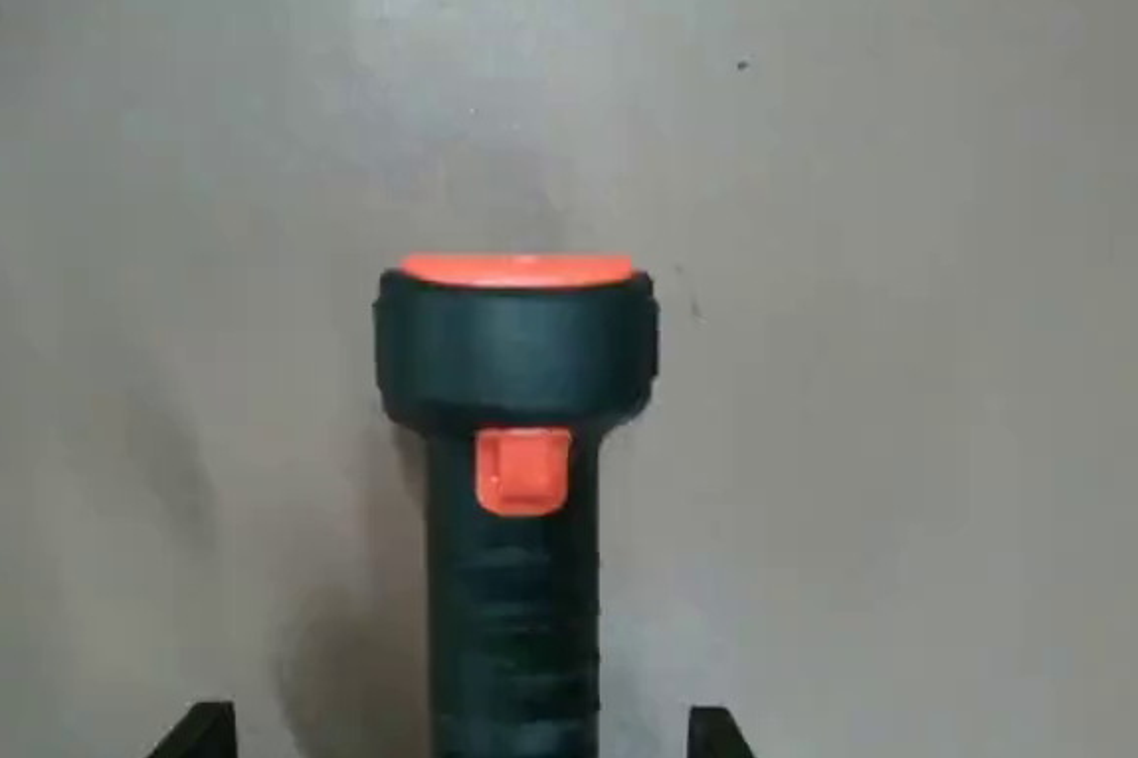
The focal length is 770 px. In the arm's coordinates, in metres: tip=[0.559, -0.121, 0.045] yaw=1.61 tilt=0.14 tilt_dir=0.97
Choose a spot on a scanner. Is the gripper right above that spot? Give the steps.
Scanner: at (517, 675)
Spot straight below the gripper: (467, 717)
Gap right in the picture ≈ 0.009 m
Gap up in the picture ≈ 0.020 m
Picture right, in the arm's axes = (cos(yaw), sin(yaw)) = (cos(1.61), sin(1.61)) = (-0.039, 0.999)
Picture up, in the arm's axes = (-sin(yaw), cos(yaw)) = (-0.999, -0.039)
Move = gap right × picture right + gap up × picture up = 0.009 × (-0.039, 0.999) + 0.020 × (-0.999, -0.039) = (-0.020, 0.008) m
New position = tip + move = (0.559, -0.121) + (-0.020, 0.008) = (0.539, -0.113) m
Length of the move = √((-0.020)² + 0.008²) = 0.022 m
Lined up (within 0.02 m)? 0.022 ≥ 0.02, so no
